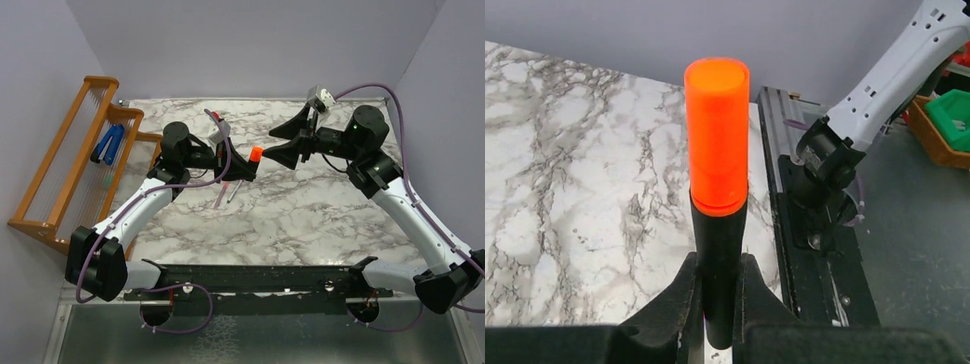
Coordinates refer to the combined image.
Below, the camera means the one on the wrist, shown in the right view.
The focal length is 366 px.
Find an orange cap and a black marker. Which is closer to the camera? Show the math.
Orange cap: pixel (717, 137), depth ≈ 8.5 cm
Black marker: pixel (719, 267), depth ≈ 11.3 cm
Compare the depths: 8.5 < 11.3
Closer to the camera: orange cap
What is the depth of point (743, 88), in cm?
8.2
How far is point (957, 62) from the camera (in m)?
1.249
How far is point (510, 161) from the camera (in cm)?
49.3
